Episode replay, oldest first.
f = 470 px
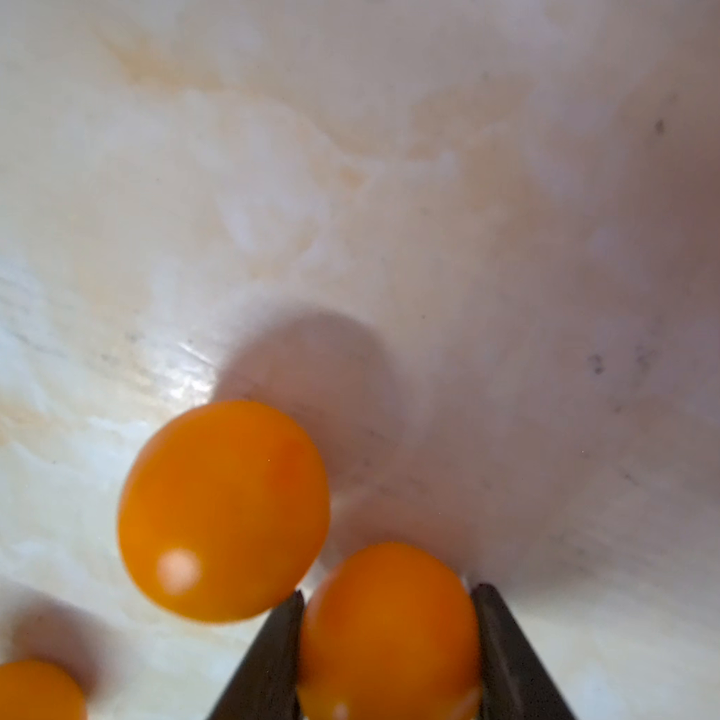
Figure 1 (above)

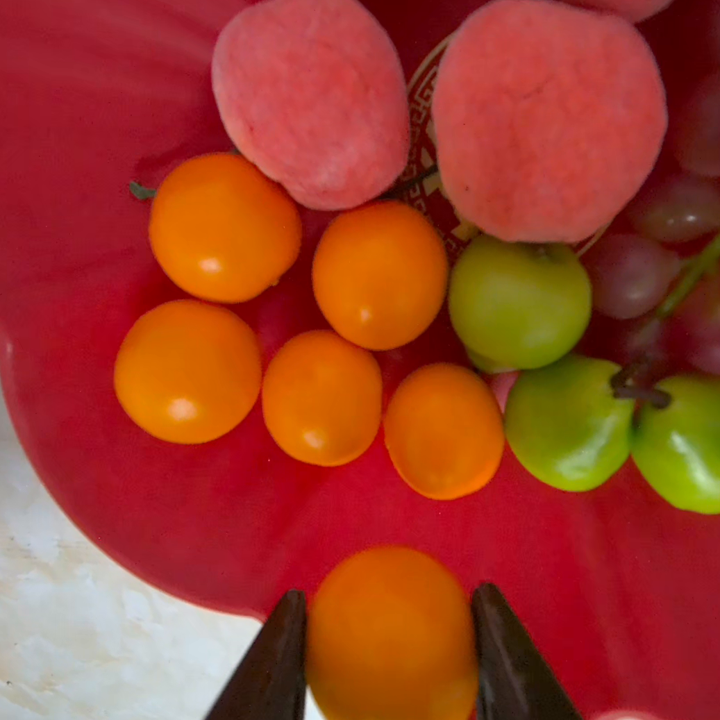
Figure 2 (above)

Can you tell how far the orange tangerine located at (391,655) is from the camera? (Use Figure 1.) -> About 0.071 m.
